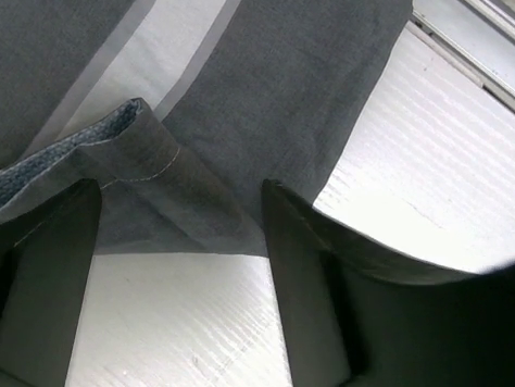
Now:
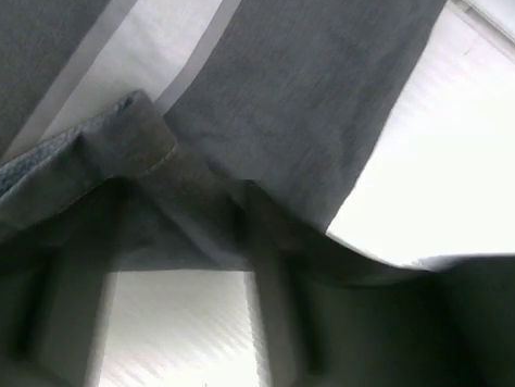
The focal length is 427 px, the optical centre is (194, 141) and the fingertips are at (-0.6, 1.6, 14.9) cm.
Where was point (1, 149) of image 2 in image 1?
[23, 146]
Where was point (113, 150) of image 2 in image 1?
[125, 156]
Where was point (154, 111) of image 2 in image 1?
[156, 117]
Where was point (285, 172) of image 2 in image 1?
[267, 170]
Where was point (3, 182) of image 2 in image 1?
[17, 178]
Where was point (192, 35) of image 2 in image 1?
[187, 52]
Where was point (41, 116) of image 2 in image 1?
[59, 118]
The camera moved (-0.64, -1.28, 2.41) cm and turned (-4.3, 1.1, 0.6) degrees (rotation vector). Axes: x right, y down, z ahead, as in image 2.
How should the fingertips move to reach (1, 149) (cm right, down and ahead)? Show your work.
In image 1: (23, 146)
Lens distortion: small
Corrected for the turn = (23, 146) rotated by (4.3, -1.1, -0.6) degrees = (13, 116)
Shift in y = 116 - 149 = -33 px
Pixels from centre = 116 - 141 = -25 px
Depth = (focal length * move down - pixels from centre * move ahead) / shift = (427 * (-1.28) - (-25) * 2.41) / (-33) = (-546.56 - (-60.25)) / (-33) = -486.31 / (-33) = 14.7 cm
Right of the camera = (x - centre x) * depth / focal length = (1 - 194) * 14.7 / 427 = -6.6 cm
Down from the camera = (y - centre y) * depth / focal length = (149 - 141) * 14.7 / 427 = 0.3 cm
From the fingertips = (right, down, depth) - fingertips = (-6.6, 0.3, 14.7) - (-0.6, 1.6, 14.9) = (-6.0, -1.3, -0.2) cm
Between the fingers? no
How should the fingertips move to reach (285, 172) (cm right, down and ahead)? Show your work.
In image 1: (267, 170)
Lens distortion: small
Corrected for the turn = (267, 170) rotated by (4.3, -1.1, -0.6) degrees = (259, 137)
Shift in y = 137 - 172 = -35 px
Pixels from centre = 137 - 141 = -4 px
Depth = (focal length * move down - pixels from centre * move ahead) / shift = (427 * (-1.28) - (-4) * 2.41) / (-35) = (-546.56 - (-9.64)) / (-35) = -536.92 / (-35) = 15.3 cm
Right of the camera = (x - centre x) * depth / focal length = (285 - 194) * 15.3 / 427 = 3.3 cm
Down from the camera = (y - centre y) * depth / focal length = (172 - 141) * 15.3 / 427 = 1.1 cm
From the fingertips = (right, down, depth) - fingertips = (3.3, 1.1, 15.3) - (-0.6, 1.6, 14.9) = (3.9, -0.5, 0.4) cm
Between the fingers? maybe
